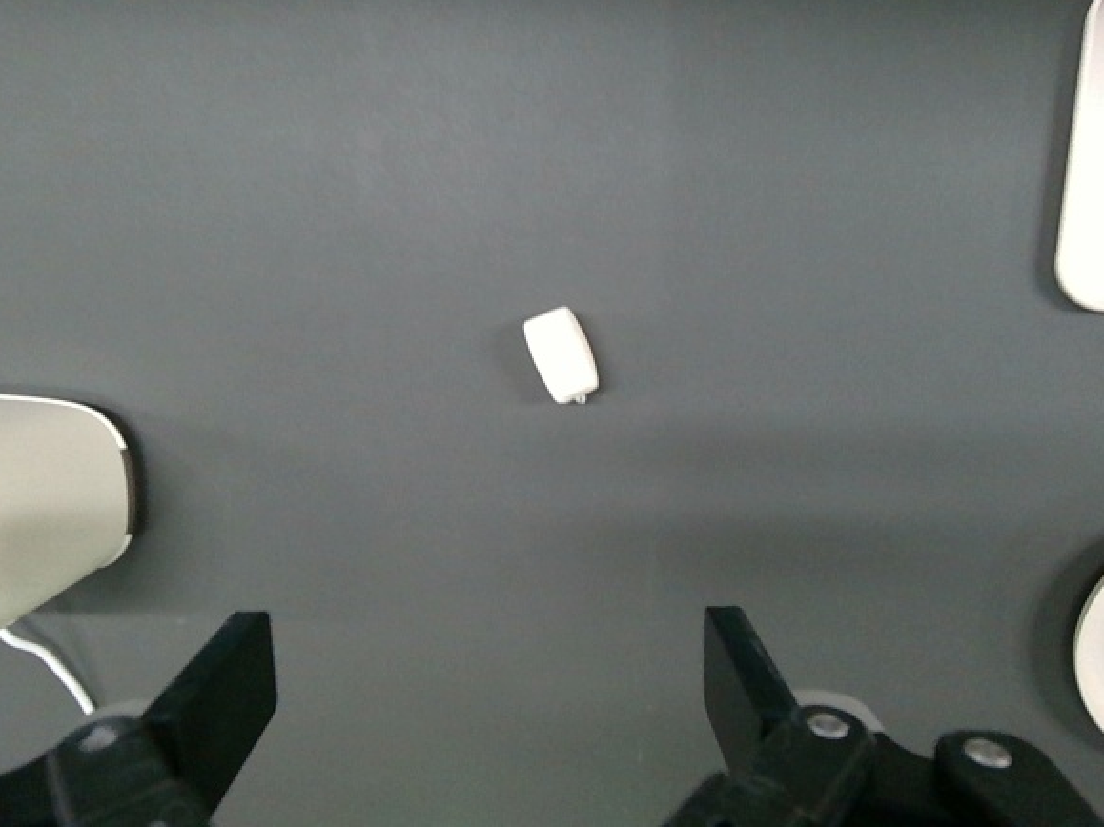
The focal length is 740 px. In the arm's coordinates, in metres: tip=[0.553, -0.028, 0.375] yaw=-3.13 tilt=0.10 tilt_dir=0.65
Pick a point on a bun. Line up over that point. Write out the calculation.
Bun: at (559, 351)
Going straight down, the gripper lands at: (564, 392)
Gap right in the picture ≈ -0.004 m
Gap up in the picture ≈ 0.028 m
Picture right, in the arm's axes = (cos(yaw), sin(yaw)) = (cos(-3.13), sin(-3.13)) = (-1.000, -0.012)
Picture up, in the arm's axes = (-sin(yaw), cos(yaw)) = (0.012, -1.000)
Move = gap right × picture right + gap up × picture up = -0.004 × (-1.000, -0.012) + 0.028 × (0.012, -1.000) = (0.004, -0.028) m
New position = tip + move = (0.553, -0.028) + (0.004, -0.028) = (0.557, -0.056) m
Distance to move = √(0.004² + (-0.028)²) = 0.028 m
Lined up before moving (within 0.02 m)? 0.028 ≥ 0.02, so no
